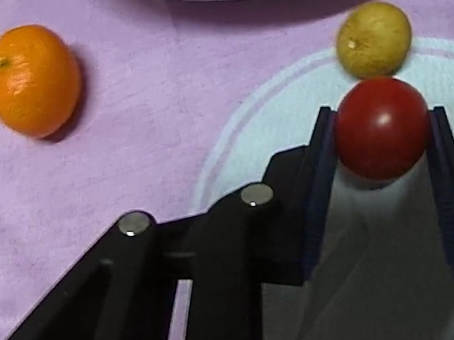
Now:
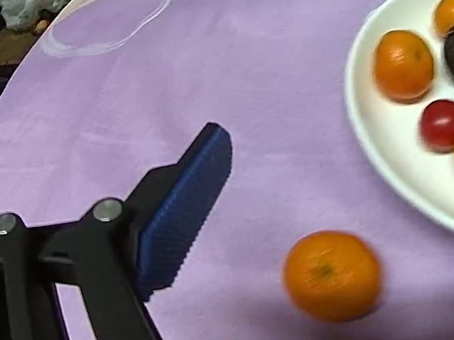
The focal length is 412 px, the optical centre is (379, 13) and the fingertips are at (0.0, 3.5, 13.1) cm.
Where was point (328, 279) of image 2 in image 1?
[8, 72]
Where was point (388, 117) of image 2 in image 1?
out of view
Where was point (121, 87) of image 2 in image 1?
out of view
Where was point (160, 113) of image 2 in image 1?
out of view
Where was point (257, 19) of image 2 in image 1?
out of view
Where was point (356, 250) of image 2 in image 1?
[33, 36]
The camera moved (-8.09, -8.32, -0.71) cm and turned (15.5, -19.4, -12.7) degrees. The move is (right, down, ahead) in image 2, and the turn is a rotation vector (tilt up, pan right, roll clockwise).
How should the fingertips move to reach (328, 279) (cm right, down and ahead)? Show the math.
Same point in image 1: (8, 72)
Lens distortion: too large to triangulate
Depth by eye ≈ 14.6 cm
Right of the camera ≈ -2.1 cm
Down from the camera ≈ 11.2 cm
From the fingertips = (right, down, depth) - fingertips = (-2.1, 11.2, 14.6) - (0.0, 3.5, 13.1) = (-2.1, 7.7, 1.5) cm
Between the fingers? no
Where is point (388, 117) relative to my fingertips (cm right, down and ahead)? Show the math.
Same point in image 1: out of view, so can't triangulate
Depth by eye ≈ 24.5 cm
Right of the camera = (x - centre x) · depth / focal length = (388 - 379) · 24.5 / 412 = 0.5 cm
Down from the camera = (y - centre y) · depth / focal length = (117 - 13) · 24.5 / 412 = 6.2 cm
From the fingertips = (right, down, depth) - fingertips = (0.5, 6.2, 24.5) - (0.0, 3.5, 13.1) = (0.5, 2.7, 11.4) cm
Between the fingers? no
